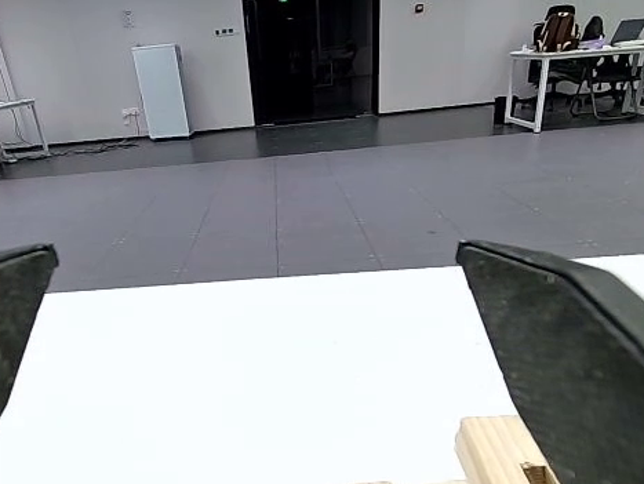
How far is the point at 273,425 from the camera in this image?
1.026 feet

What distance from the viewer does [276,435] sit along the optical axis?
11.98 inches

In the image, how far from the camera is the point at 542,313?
73 mm

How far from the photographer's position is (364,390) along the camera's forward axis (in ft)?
1.122

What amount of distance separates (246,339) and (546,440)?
0.352 meters

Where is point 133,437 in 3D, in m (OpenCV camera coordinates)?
(-0.143, 0.148, 0.304)

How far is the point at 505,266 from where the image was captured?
0.083m

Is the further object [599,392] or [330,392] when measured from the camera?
[330,392]

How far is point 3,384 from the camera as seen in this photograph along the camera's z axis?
0.073m

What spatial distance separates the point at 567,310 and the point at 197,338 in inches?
15.23

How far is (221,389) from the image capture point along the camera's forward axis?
0.348 meters

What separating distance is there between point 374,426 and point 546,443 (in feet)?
0.836

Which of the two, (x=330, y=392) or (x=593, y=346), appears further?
(x=330, y=392)

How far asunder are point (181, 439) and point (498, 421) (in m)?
0.222

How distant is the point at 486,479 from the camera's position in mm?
245

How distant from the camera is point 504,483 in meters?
0.239

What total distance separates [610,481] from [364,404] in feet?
0.932

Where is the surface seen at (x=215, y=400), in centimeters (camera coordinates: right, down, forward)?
(-8.8, 13.1, 33.7)

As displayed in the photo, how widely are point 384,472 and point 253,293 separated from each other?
25.8 cm

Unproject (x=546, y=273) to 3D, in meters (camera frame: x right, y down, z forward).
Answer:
(0.037, 0.005, 0.072)
